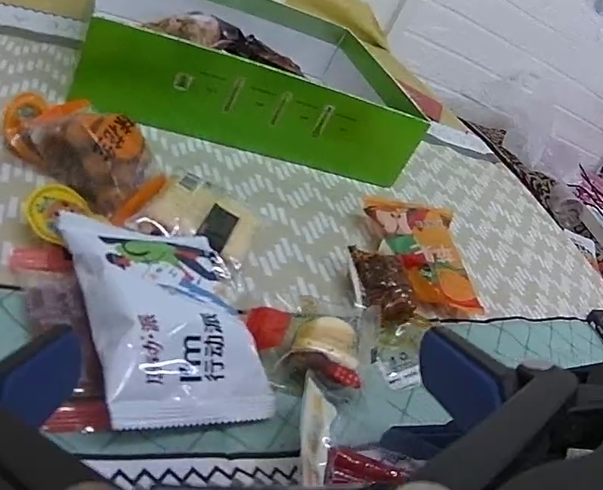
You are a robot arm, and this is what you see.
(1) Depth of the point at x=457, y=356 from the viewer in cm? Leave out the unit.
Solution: 12.4
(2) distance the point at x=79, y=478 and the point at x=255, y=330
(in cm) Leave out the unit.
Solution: 19.5
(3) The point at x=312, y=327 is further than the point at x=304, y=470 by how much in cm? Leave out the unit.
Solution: 4.7
